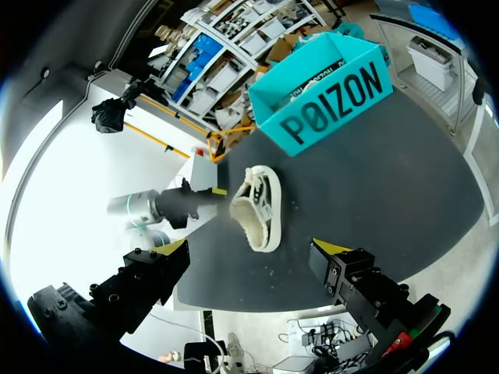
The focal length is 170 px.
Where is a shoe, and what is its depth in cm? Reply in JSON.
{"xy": [259, 205], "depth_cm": 40.0}
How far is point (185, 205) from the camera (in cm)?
40.1
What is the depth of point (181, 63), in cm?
189.3
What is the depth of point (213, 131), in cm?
268.9
